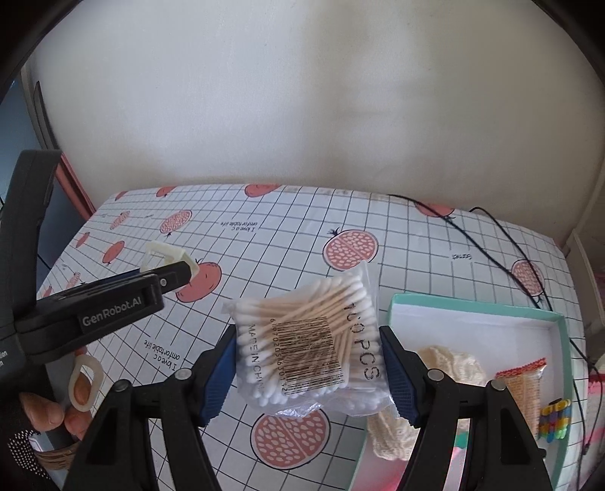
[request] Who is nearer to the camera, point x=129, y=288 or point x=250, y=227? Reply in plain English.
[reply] It looks like point x=129, y=288 is nearer.
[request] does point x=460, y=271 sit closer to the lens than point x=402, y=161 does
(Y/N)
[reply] Y
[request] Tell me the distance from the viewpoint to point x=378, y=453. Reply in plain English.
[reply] 11.3 cm or so.
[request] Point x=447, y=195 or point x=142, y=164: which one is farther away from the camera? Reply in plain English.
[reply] Farther: point x=142, y=164
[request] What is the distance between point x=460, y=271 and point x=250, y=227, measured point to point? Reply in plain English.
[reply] 28.9 cm or so.
